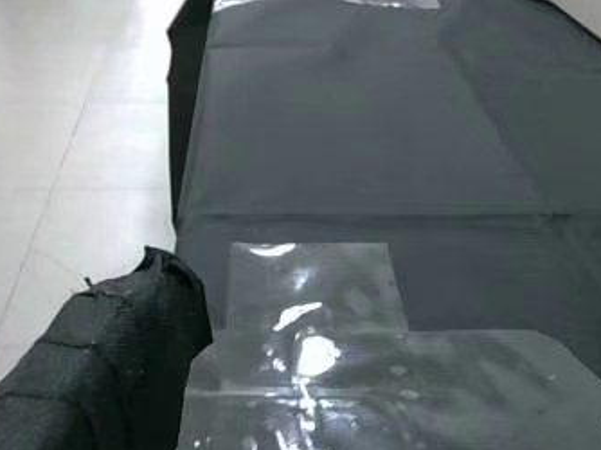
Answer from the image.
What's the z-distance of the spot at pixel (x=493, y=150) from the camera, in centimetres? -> Maybe 34.5 centimetres.
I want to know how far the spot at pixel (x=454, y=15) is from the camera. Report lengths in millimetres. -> It's 551 millimetres away.
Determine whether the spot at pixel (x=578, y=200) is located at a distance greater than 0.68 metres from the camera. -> No.
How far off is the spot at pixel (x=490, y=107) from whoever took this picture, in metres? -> I'd say 0.394 metres.
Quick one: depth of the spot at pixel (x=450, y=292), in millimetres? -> The camera is 244 millimetres from the spot at pixel (x=450, y=292).
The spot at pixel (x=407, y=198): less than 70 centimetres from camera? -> Yes.
